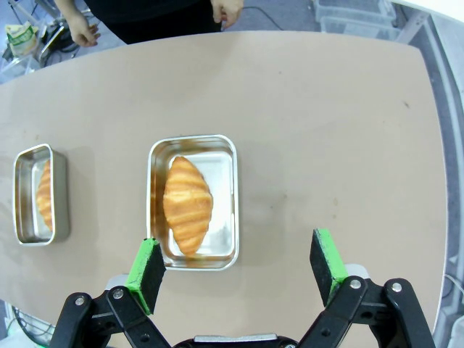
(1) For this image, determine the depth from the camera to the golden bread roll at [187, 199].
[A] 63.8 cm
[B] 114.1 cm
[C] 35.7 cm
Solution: C
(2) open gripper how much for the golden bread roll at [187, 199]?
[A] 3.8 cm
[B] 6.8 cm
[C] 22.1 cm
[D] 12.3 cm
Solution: B
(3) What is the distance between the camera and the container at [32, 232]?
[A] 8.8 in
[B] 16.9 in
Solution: B
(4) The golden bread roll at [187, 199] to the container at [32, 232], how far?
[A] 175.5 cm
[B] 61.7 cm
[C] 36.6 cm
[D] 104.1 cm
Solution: C
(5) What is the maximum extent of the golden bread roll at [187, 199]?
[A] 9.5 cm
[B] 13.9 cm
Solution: B
